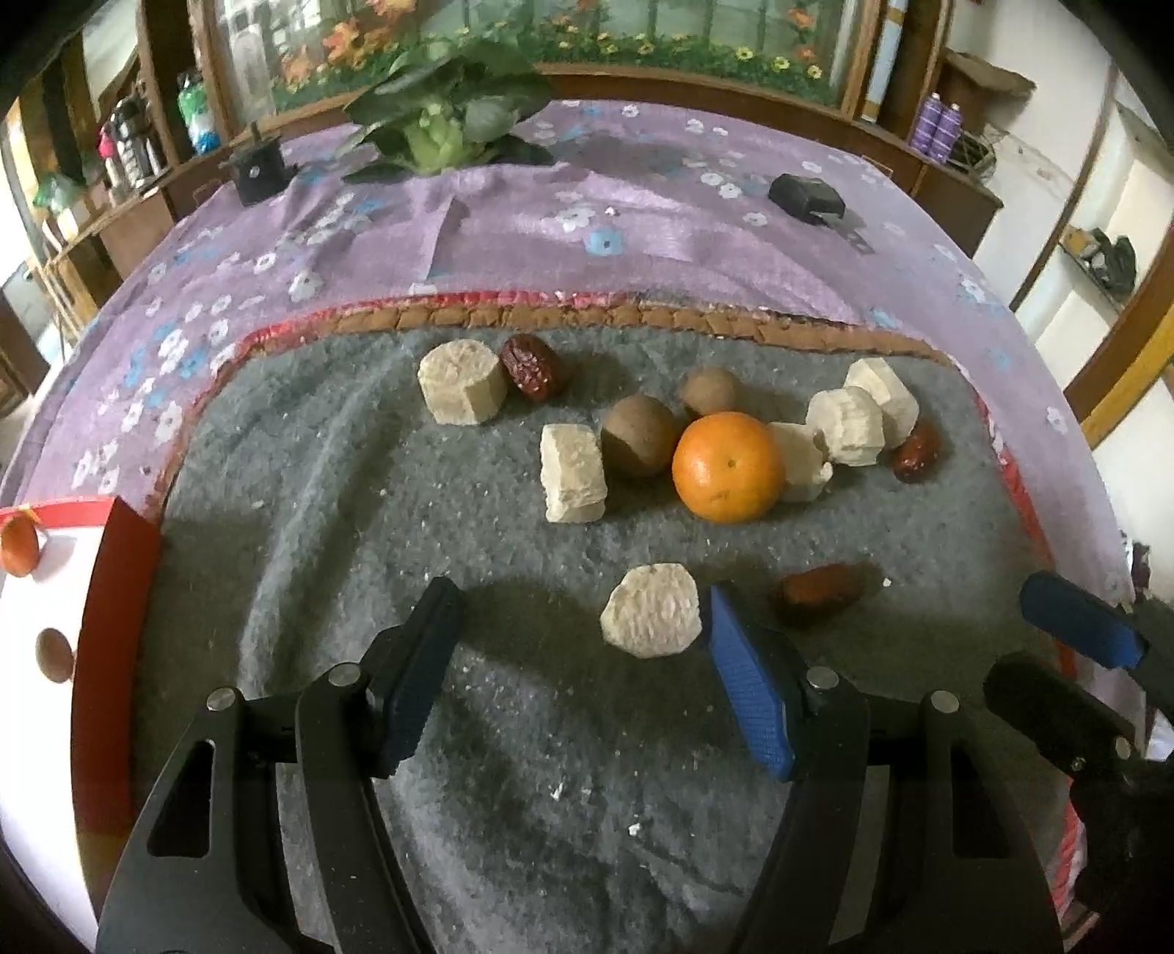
Counting objects from the left edge of the photo, would the leafy green plant at (x=446, y=107) be counted before the small tan round fruit at (x=642, y=432)?

yes

In a mirrored copy of the camera image, which side of the small tan round fruit at (x=642, y=432) would the leafy green plant at (x=446, y=107) appear on: left or right?

right

